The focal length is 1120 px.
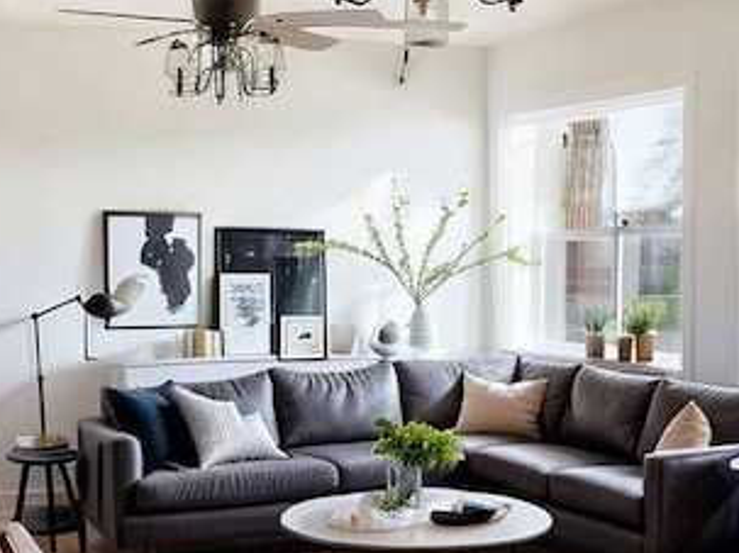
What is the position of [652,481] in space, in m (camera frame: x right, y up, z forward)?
(1.08, -0.79, 4.29)

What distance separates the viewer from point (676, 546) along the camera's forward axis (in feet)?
14.0

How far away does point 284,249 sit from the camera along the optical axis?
21.7 feet

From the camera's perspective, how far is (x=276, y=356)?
255 inches

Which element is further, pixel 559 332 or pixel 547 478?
pixel 559 332

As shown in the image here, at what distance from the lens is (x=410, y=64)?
22.9ft

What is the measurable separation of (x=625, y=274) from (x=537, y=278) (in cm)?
83

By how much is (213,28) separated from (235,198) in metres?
1.79

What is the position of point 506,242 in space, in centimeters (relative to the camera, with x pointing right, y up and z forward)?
(86, 21, 708)

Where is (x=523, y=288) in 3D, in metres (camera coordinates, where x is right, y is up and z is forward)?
(0.96, -0.08, 7.03)

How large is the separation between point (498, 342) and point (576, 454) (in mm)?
1800

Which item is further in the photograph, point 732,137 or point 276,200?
point 276,200

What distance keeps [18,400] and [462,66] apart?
3.38 metres

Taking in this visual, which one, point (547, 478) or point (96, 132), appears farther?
point (96, 132)

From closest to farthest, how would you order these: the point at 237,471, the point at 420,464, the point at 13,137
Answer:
the point at 420,464 → the point at 237,471 → the point at 13,137

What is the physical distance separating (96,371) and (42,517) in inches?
33.8

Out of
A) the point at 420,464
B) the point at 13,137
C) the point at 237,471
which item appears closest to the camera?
the point at 420,464

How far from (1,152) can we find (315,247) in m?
1.80

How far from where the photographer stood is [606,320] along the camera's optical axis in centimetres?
624

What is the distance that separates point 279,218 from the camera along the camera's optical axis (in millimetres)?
6655

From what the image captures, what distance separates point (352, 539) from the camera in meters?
3.89

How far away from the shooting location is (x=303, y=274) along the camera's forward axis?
664 centimetres

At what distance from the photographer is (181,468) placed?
5013 millimetres
